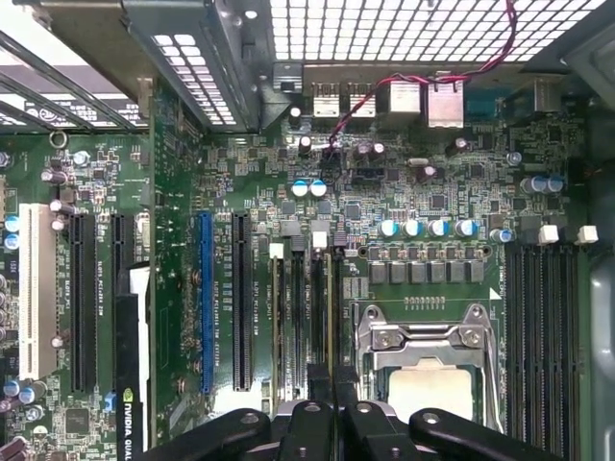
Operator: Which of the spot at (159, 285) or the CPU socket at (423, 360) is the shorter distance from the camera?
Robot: The spot at (159, 285).
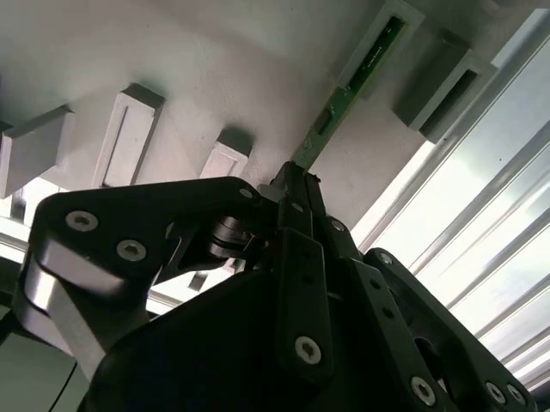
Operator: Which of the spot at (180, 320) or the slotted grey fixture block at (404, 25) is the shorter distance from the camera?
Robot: The spot at (180, 320).
